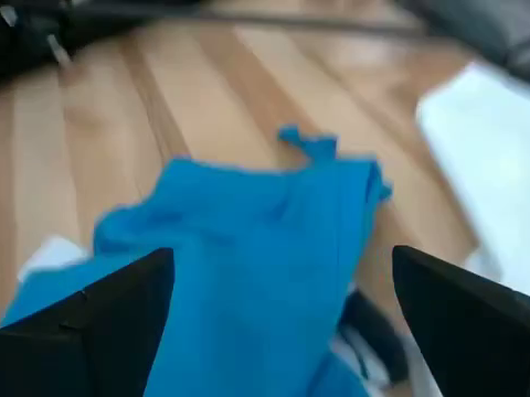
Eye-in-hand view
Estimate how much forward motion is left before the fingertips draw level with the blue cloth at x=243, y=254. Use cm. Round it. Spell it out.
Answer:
eight centimetres
